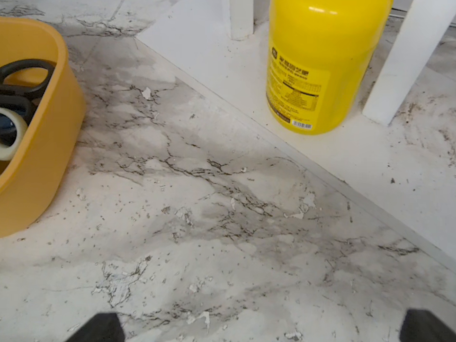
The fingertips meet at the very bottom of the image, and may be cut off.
Question: Give the depth of the yellow canister at (x=330, y=36) relative to the camera. [cm]
Answer: 18.0 cm

Question: Give me the side offset to the yellow canister at (x=330, y=36), measured from the fingertips. [cm]
Answer: 4.2 cm right

Question: In the gripper's frame of reference, is the yellow canister at (x=330, y=36) up or down from the jaws' axis, and how much (cm)?
Answer: 6.1 cm up

